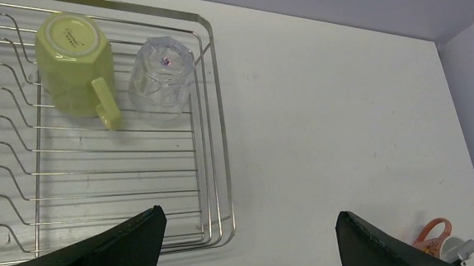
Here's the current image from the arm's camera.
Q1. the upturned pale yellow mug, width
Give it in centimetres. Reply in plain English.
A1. 7.6 cm, roughly.

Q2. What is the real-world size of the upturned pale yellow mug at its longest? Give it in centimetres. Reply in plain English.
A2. I'd say 12.2 cm.

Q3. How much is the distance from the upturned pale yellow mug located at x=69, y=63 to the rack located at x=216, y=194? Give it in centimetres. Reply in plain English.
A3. I get 24.9 cm.

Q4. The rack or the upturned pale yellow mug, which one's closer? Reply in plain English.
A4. Going with the upturned pale yellow mug.

